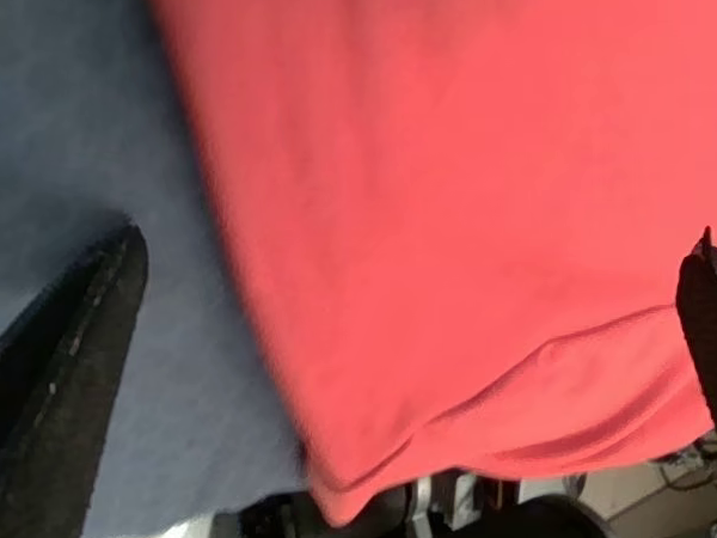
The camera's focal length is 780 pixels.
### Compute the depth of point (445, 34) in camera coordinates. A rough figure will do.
15 centimeters

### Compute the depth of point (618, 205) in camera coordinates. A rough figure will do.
20 centimeters

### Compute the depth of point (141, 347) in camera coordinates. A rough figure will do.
14 centimeters

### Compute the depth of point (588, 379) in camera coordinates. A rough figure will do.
22 centimeters

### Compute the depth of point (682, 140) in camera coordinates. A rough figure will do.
20 centimeters

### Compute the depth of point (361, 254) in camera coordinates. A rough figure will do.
16 centimeters

